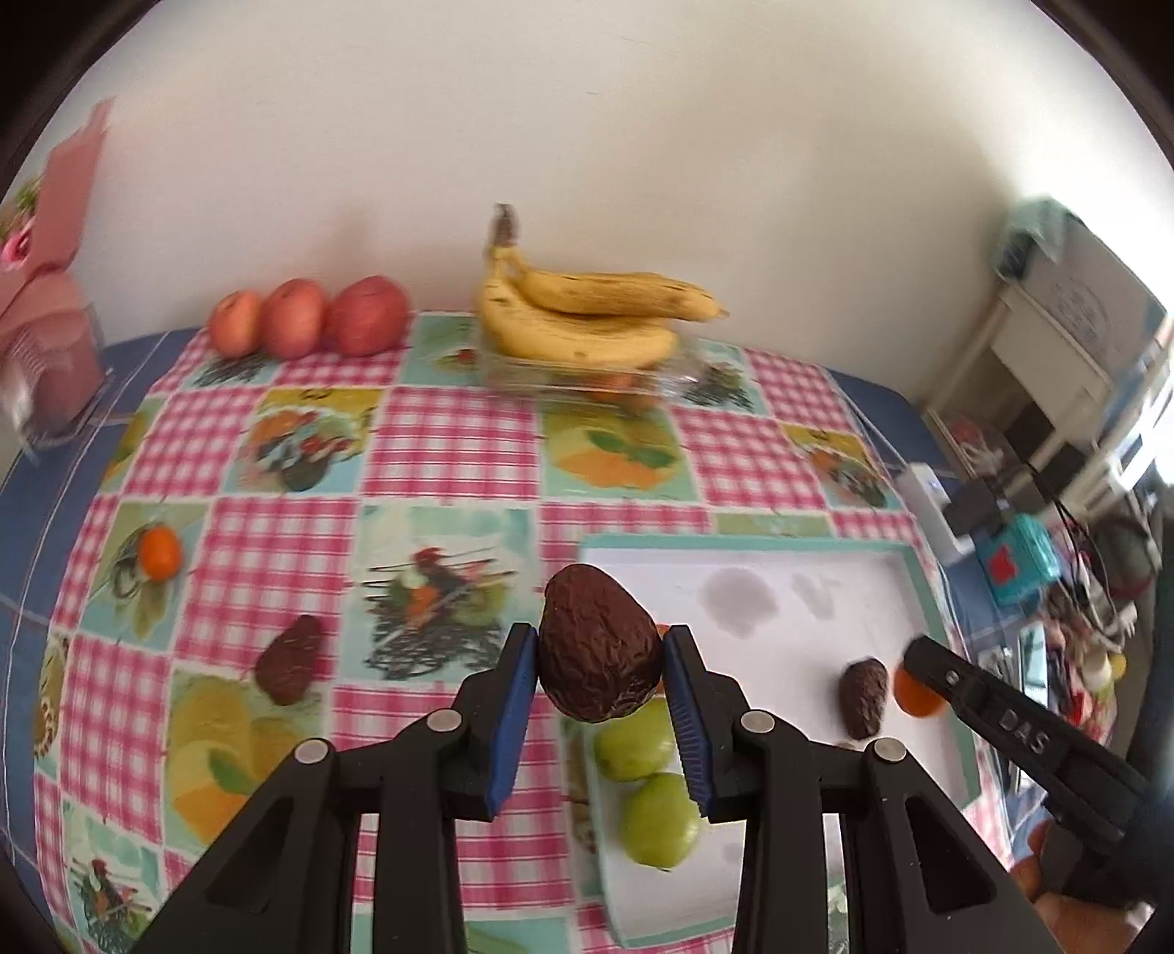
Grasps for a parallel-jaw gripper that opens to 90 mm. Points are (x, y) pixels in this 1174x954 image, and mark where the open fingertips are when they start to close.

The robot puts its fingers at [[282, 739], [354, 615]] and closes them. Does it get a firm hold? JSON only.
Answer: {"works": false, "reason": "slips"}

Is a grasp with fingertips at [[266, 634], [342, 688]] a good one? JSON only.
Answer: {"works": true}

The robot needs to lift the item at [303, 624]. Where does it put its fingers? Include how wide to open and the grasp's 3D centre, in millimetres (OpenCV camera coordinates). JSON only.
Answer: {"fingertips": [[263, 644], [327, 707]], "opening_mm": 55, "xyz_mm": [-163, 86, 194]}

